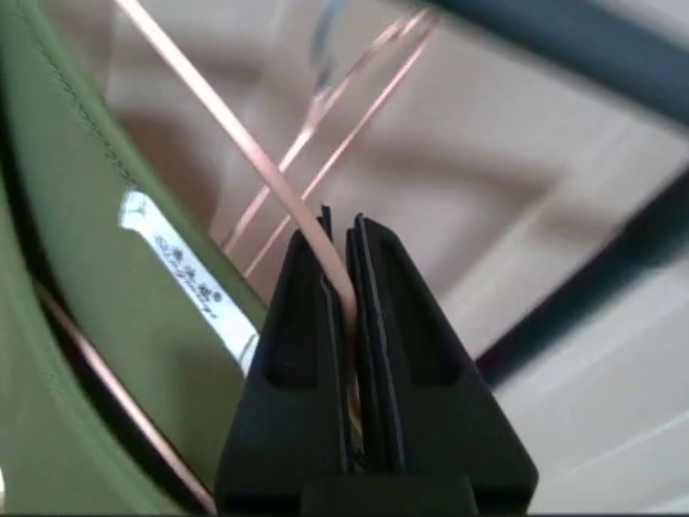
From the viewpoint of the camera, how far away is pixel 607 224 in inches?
17.66

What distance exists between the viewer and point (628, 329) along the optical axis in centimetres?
54.7

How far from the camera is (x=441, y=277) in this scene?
500 millimetres

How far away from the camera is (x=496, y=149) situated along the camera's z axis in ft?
1.274

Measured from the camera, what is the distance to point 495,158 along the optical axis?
1.296ft

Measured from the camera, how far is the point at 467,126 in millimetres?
377

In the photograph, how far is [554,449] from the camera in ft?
2.273

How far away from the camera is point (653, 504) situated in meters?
0.742
